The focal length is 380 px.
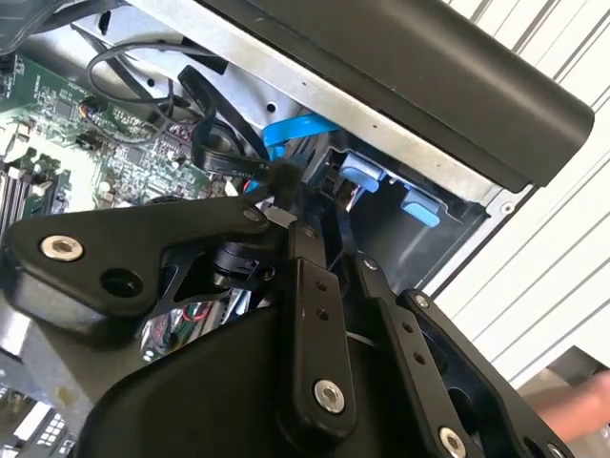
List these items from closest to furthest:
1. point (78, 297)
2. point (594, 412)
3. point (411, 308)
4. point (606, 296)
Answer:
point (78, 297) < point (411, 308) < point (606, 296) < point (594, 412)

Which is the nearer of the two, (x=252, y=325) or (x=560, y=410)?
(x=252, y=325)

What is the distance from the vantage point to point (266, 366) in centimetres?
7.5

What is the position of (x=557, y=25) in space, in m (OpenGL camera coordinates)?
(0.174, 0.139, -0.256)

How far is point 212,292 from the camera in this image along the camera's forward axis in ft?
0.341

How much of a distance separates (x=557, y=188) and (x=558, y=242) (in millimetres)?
55

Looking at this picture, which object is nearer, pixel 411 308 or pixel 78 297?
pixel 78 297

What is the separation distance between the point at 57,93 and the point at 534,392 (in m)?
0.800

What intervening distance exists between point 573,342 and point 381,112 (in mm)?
411

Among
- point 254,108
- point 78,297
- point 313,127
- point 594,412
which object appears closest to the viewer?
point 78,297

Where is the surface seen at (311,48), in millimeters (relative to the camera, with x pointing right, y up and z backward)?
(2, 57, -120)

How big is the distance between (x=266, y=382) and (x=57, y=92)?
304 millimetres

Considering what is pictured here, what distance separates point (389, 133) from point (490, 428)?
0.092m

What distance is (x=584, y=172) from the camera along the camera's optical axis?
304 millimetres

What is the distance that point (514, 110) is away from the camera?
0.416ft

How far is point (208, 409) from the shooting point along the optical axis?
0.061 meters

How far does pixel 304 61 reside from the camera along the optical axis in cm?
12.2

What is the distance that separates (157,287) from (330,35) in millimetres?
92

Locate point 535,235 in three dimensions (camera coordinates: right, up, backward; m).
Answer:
(0.207, -0.007, -0.335)

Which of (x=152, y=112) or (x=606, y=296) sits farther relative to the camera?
(x=606, y=296)

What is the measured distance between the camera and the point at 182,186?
1.014ft

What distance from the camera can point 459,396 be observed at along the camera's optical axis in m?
0.099

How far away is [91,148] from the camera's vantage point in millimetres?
290
